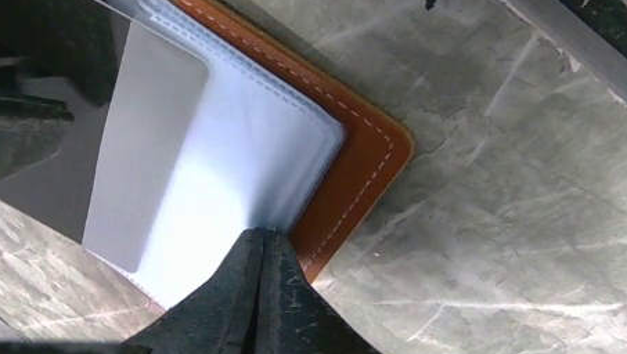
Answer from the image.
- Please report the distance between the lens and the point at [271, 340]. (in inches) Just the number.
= 3.2
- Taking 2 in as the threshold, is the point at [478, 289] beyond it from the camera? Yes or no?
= yes
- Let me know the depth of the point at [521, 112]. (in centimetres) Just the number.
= 10.8
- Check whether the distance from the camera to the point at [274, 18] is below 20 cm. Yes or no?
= yes
